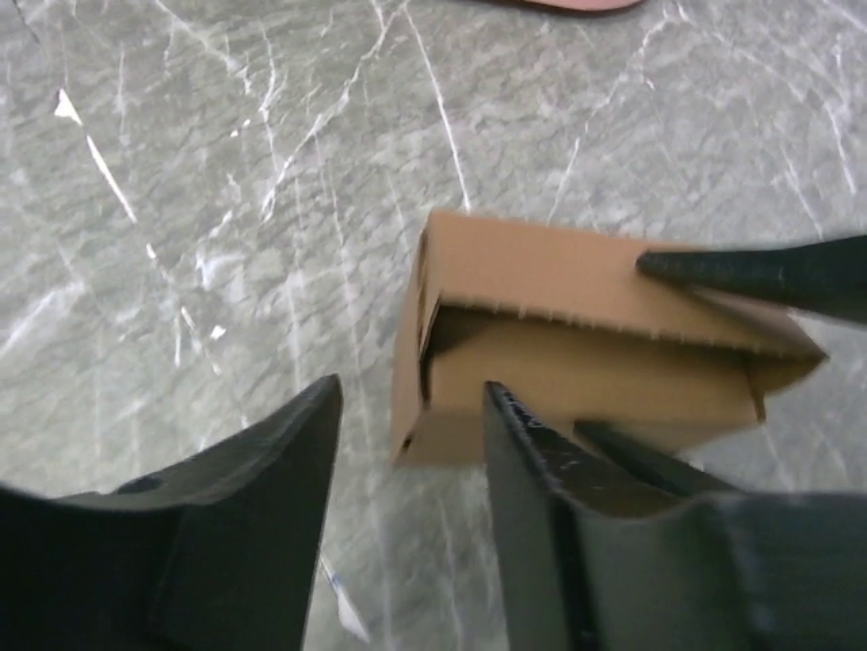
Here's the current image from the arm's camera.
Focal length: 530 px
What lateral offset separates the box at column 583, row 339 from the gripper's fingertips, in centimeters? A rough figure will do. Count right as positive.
+5

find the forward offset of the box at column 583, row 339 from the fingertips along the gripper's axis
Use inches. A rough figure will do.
1

